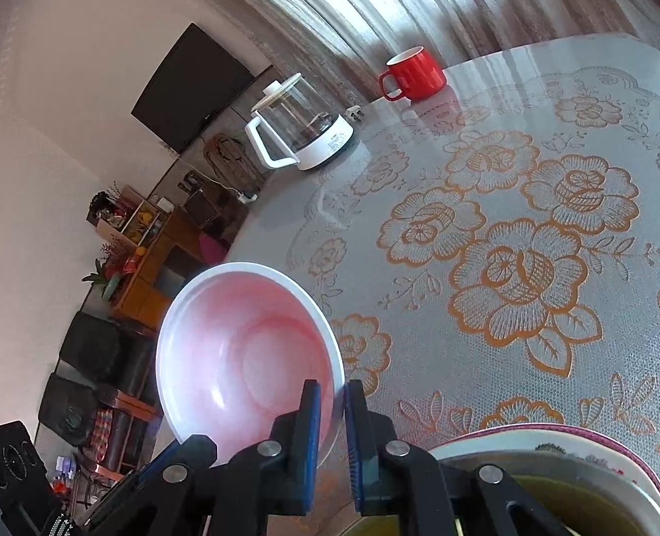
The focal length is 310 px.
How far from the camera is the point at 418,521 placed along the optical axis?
0.154 feet

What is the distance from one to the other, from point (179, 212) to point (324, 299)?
2.835 meters

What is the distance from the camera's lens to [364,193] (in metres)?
0.397

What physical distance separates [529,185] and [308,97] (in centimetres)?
41.0

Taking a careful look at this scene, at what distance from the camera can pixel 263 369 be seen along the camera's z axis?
17.7 cm

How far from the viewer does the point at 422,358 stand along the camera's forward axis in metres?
0.207

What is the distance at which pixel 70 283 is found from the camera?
210.2cm

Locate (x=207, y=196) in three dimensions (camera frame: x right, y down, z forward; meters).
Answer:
(-1.039, -0.633, 2.420)

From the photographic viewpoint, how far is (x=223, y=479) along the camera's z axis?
2.35 inches

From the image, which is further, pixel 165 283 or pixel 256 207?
pixel 165 283

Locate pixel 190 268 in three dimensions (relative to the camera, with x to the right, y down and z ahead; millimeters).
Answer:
(-1387, -24, 2836)

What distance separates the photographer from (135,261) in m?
2.416

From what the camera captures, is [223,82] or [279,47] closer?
[279,47]

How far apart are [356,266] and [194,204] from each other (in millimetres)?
2591

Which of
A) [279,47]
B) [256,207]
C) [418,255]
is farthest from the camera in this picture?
[279,47]

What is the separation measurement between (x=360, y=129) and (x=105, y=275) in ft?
8.918

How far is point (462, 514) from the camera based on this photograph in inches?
2.28
